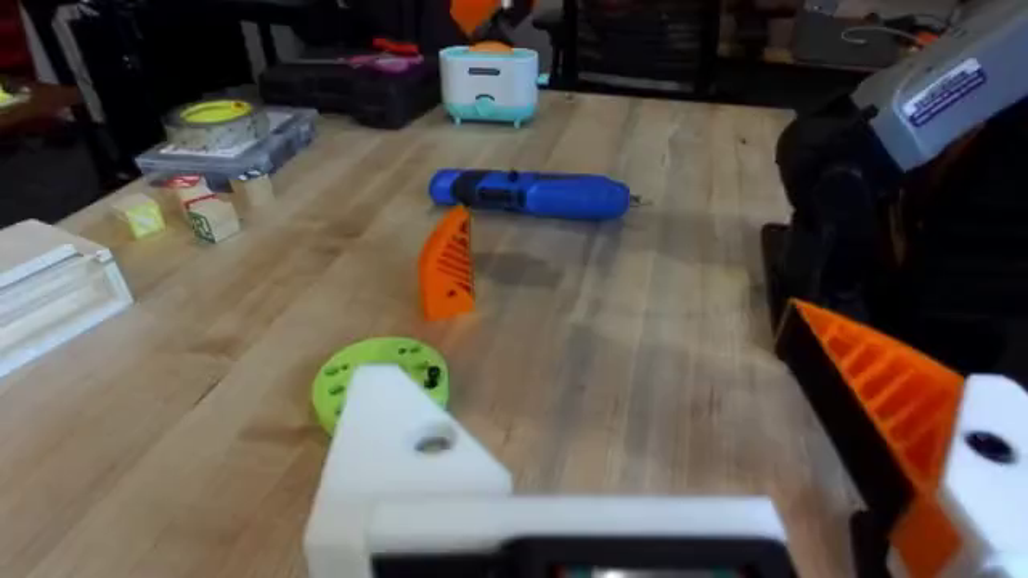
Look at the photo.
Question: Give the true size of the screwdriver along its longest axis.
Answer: roughly 0.207 m

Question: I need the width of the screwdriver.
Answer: roughly 0.042 m

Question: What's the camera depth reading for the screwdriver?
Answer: roughly 0.578 m

